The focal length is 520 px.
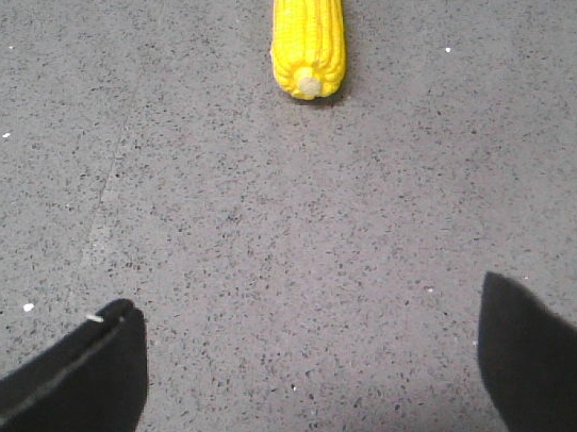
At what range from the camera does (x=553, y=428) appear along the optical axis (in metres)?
0.089

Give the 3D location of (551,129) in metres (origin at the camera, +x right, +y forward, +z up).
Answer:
(0.174, 0.342, 0.057)

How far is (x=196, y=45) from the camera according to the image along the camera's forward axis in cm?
40.3

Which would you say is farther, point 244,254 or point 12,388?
point 244,254

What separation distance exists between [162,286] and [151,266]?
1.5 centimetres

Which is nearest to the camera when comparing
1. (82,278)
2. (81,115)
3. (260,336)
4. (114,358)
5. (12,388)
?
(12,388)

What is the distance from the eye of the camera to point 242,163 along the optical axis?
34.0 cm

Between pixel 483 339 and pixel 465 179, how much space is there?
0.736 feet

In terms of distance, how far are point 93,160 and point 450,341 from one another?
246 mm

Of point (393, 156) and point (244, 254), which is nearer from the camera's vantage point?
point (244, 254)

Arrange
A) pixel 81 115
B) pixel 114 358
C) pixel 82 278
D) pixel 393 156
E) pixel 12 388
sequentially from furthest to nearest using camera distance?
1. pixel 81 115
2. pixel 393 156
3. pixel 82 278
4. pixel 114 358
5. pixel 12 388

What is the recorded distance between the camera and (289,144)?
347 mm

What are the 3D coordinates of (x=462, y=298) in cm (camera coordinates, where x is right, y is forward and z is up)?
(9.4, 28.4, -4.4)

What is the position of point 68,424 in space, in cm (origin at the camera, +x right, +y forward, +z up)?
(-3.5, 8.6, -3.3)

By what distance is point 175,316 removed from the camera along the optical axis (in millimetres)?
288

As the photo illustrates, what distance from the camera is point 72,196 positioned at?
13.09 inches

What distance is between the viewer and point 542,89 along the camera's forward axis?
0.361 metres

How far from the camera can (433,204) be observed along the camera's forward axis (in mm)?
316

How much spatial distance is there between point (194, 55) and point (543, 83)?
0.255 m

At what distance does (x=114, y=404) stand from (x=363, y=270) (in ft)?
0.681

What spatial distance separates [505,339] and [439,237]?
206mm

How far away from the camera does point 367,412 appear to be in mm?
258
